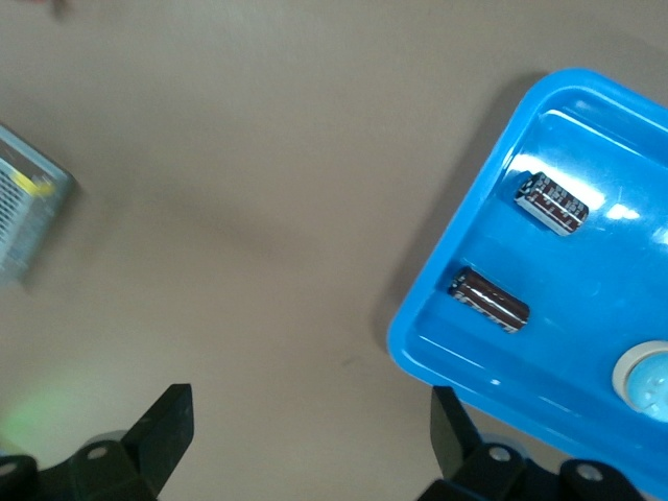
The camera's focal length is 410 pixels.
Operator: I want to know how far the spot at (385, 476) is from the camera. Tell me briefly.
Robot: The camera is separated from the spot at (385, 476) by 40.7cm.
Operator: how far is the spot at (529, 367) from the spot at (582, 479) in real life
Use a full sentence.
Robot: From the spot at (582, 479) to the spot at (529, 367) it is 29.4cm.
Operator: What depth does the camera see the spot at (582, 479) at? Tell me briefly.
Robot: The depth at the spot at (582, 479) is 9.3cm.
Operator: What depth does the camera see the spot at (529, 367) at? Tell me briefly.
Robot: The spot at (529, 367) sits 36.0cm from the camera.
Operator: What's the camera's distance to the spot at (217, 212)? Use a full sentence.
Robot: Seen from the camera, the spot at (217, 212) lies at a depth of 35.8cm.
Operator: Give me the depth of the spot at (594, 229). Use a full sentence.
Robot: The spot at (594, 229) has a depth from the camera of 32.6cm.
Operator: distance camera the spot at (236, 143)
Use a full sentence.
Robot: From where the picture was taken, the spot at (236, 143) is about 34.2cm away.
